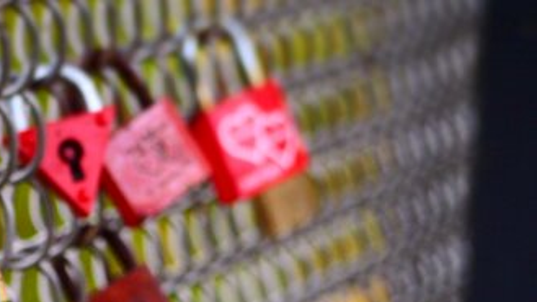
**Is the breadth of the red padlock located at column 247, row 128 smaller than 20 mm?
[A] No [B] Yes**
[A]

**I'd like the real length of the red padlock located at column 247, row 128, please.
[A] 108 mm [B] 23 mm [C] 39 mm [D] 65 mm**
[D]

**What's the distance to the red padlock located at column 247, row 128 from the camera position?
[A] 3741 mm [B] 1980 mm [C] 1048 mm**
[C]

